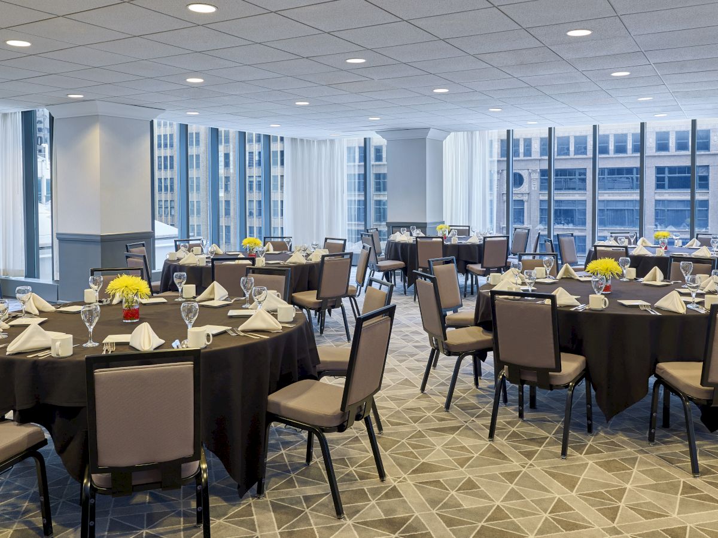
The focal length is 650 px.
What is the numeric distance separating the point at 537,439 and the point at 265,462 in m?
1.84

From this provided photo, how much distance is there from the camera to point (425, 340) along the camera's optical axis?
24.3ft

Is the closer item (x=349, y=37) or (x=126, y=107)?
(x=349, y=37)

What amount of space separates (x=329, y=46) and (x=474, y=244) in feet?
17.7

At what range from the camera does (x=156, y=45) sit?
5.95 meters

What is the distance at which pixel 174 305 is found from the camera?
4715 millimetres

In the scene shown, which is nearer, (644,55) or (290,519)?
(290,519)

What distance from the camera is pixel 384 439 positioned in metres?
4.34

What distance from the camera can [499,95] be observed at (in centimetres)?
912

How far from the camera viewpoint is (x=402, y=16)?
5.13 m

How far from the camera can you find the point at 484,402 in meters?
5.14

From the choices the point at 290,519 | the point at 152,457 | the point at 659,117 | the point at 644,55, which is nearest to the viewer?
the point at 152,457

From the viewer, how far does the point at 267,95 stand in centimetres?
901

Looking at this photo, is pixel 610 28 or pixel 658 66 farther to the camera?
pixel 658 66

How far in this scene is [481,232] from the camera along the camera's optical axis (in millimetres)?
12188

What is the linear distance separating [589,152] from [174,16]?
10.4 meters

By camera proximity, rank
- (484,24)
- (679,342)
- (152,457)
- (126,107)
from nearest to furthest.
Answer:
(152,457) → (679,342) → (484,24) → (126,107)

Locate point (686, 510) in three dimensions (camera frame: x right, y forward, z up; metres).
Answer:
(1.66, 3.31, -1.22)

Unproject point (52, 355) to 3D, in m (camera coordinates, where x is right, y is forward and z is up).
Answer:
(-1.47, 3.14, -0.41)

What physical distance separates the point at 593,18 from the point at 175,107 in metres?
6.65

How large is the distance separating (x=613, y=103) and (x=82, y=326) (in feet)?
28.0

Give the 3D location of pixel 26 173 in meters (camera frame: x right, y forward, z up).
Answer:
(-5.63, 11.06, 1.62)

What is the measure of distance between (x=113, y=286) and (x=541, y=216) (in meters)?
11.5
